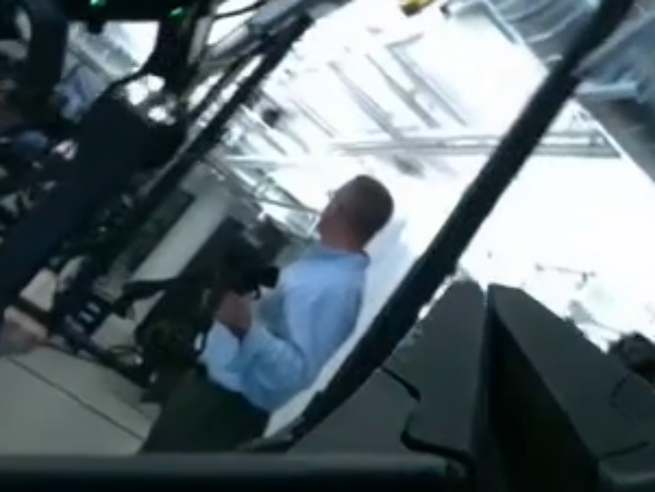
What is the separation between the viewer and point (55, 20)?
49.8 cm

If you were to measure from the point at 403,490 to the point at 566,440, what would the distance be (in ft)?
0.118

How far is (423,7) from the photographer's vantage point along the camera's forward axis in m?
3.419

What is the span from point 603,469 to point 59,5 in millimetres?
522

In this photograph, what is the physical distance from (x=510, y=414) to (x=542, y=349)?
12 millimetres

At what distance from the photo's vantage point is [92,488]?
0.123 ft

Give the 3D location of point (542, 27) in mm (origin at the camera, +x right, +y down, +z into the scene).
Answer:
(845, -858, 2631)

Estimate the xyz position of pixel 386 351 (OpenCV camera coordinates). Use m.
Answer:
(0.074, 0.127, 0.868)

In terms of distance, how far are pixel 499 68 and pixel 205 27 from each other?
3180 millimetres

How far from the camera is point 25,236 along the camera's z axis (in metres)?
0.733

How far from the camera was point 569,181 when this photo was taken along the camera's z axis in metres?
3.852

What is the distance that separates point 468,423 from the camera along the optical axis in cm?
6.5

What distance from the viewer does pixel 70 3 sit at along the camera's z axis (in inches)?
19.66

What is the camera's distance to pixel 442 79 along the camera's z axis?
3.814 metres

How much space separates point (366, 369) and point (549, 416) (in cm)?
79.7

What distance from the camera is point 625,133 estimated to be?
2814mm

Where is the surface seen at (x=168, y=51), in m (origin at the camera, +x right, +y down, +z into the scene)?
(-0.112, -0.141, 0.520)
